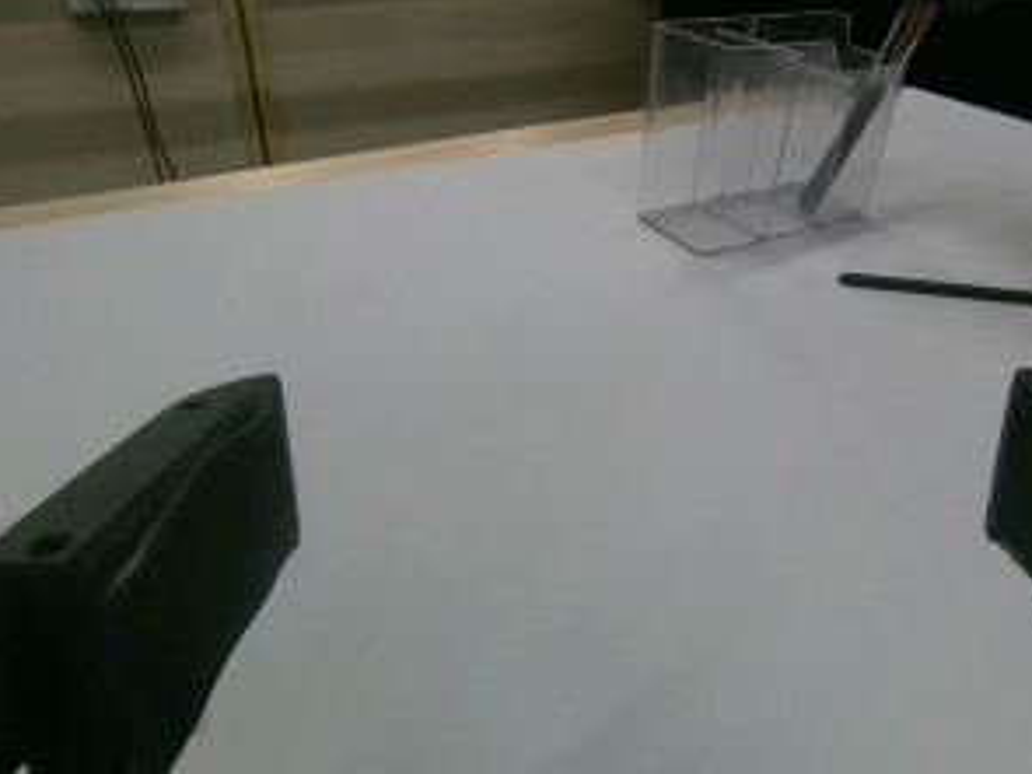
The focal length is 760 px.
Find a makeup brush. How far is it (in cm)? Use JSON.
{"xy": [925, 1], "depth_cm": 37.0}
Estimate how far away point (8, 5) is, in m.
1.127
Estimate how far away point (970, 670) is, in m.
0.191
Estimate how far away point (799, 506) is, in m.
0.237
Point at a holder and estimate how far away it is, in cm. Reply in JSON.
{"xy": [771, 96], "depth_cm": 34.6}
